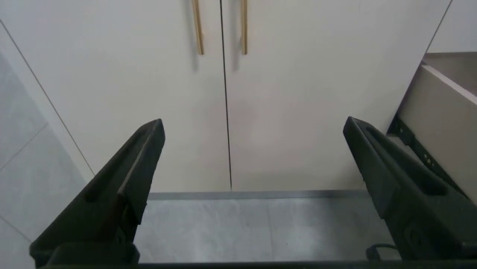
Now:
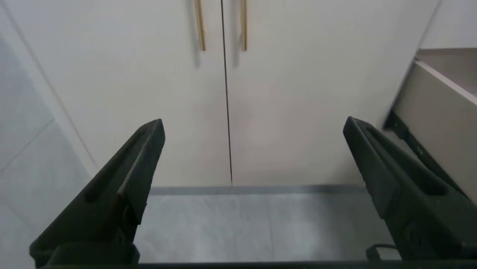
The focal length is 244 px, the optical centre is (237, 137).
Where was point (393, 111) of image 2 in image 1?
[398, 117]
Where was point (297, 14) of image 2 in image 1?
[299, 16]
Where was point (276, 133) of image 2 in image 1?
[277, 138]
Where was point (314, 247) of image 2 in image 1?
[315, 252]
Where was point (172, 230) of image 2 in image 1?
[170, 236]
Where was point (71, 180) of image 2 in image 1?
[66, 186]
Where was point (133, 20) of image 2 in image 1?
[128, 22]
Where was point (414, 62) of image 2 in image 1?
[421, 66]
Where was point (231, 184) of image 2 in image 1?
[230, 189]
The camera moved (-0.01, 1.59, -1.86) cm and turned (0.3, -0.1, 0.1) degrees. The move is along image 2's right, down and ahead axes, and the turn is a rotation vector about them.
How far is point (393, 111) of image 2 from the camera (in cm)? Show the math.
Same point in image 1: (398, 117)
Lens distortion: small
Corrected for the turn = (398, 117) rotated by (-0.3, 0.1, -0.1) degrees = (399, 118)
Shift in y = 118 - 111 = 7 px, too small to triangulate
Depth ≈ 61.2 cm
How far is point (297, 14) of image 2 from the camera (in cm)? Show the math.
Same point in image 1: (299, 16)
Lens distortion: small
Corrected for the turn = (299, 16) rotated by (-0.3, 0.1, -0.1) degrees = (299, 17)
Shift in y = 17 - 14 = 3 px, too small to triangulate
Depth ≈ 45.4 cm
